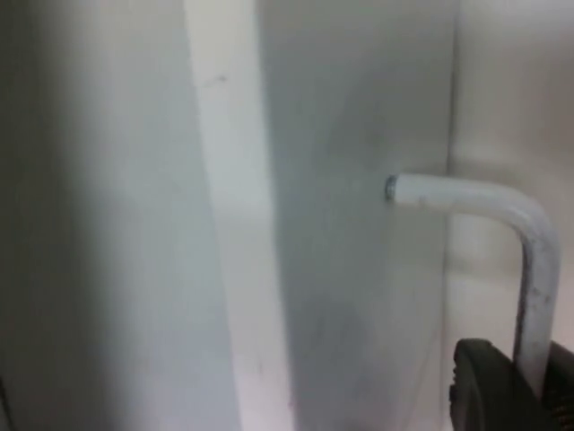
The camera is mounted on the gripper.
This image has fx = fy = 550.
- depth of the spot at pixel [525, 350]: 0.11m.
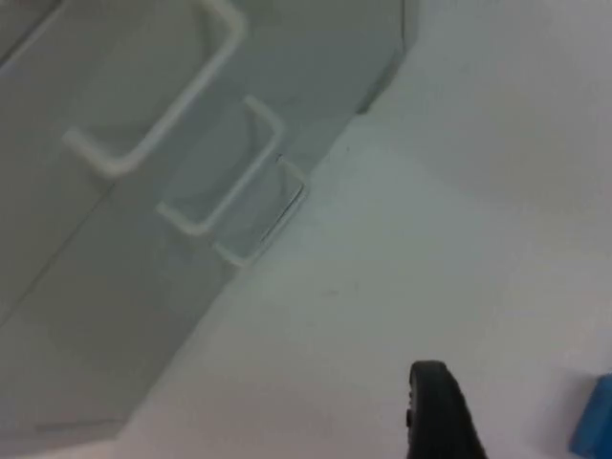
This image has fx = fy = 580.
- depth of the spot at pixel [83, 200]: 0.22m.
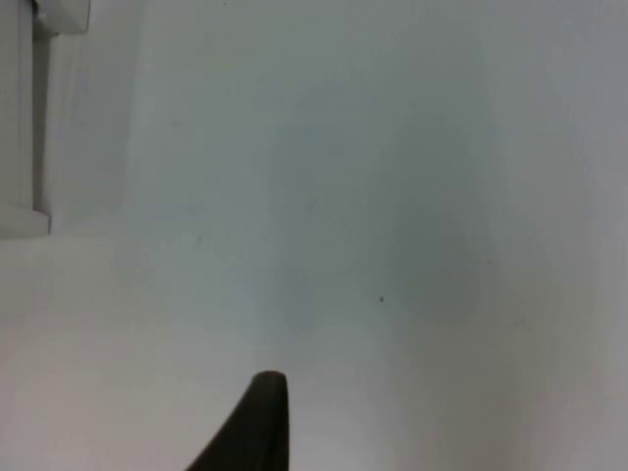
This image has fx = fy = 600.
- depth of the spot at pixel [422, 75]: 0.36m.
